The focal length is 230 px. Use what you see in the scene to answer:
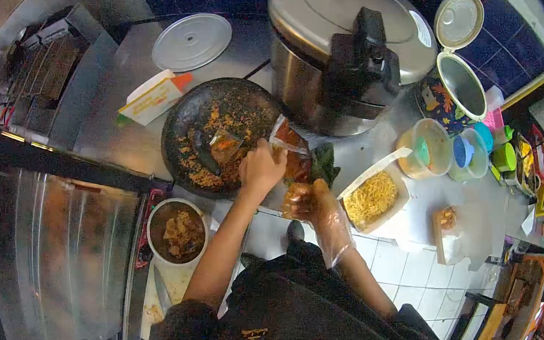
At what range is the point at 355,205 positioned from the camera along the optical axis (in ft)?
1.950

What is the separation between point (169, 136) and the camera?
1.872 feet

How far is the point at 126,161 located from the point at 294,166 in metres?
0.579

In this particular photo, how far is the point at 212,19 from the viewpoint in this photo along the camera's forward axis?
29.43 inches

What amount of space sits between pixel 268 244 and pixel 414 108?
1.060 metres

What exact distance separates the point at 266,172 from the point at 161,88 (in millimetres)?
379

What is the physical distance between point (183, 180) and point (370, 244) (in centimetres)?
132.8

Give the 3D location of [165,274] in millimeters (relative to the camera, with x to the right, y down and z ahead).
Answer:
(-305, 301, 546)

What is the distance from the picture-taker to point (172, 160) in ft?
1.852

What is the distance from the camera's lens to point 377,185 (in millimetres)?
575

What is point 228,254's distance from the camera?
1.264ft

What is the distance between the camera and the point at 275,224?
133.7 centimetres

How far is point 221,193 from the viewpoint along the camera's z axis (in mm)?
580

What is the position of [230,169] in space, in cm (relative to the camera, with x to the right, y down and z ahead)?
(-10.8, -0.2, 58.1)

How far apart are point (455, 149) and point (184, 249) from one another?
2.802 ft

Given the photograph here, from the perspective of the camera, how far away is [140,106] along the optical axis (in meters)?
0.533

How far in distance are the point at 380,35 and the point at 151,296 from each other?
0.842m

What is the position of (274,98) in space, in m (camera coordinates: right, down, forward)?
(0.010, -0.201, 0.607)
